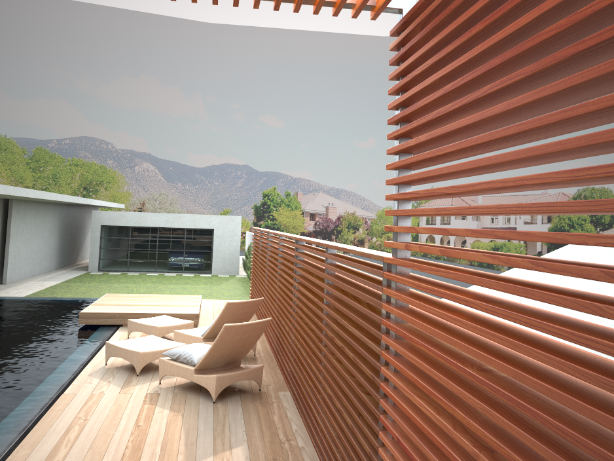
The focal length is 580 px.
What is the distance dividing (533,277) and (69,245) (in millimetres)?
22915

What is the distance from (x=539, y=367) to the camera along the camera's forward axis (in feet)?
6.14

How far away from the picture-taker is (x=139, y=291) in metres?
20.1

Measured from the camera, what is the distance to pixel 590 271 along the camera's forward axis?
1473 mm

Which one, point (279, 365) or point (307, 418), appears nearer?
point (307, 418)

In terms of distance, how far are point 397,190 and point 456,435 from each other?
1323mm

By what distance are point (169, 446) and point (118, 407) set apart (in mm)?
1190

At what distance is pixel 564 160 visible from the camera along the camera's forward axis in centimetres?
179

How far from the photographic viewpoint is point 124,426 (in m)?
5.47

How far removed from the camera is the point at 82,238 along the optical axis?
31.9 m

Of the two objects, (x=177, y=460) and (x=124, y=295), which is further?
(x=124, y=295)

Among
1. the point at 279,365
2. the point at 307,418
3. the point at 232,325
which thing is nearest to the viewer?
the point at 307,418

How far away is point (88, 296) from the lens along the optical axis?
59.7ft

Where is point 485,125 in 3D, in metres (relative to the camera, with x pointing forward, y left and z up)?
(2.18, -0.68, 0.40)

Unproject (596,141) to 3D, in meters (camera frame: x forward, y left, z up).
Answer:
(1.44, -0.73, 0.23)

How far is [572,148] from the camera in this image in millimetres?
1541

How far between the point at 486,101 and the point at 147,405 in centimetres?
510

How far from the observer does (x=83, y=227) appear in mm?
31892

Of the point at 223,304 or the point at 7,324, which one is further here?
the point at 223,304

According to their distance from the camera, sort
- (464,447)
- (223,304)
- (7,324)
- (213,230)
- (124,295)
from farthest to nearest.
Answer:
(213,230) > (223,304) > (124,295) > (7,324) > (464,447)

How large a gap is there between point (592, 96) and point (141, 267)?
26965 mm

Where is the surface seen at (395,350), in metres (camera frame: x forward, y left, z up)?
(3.14, -0.47, -0.63)

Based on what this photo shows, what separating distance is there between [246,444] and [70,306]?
8300 mm
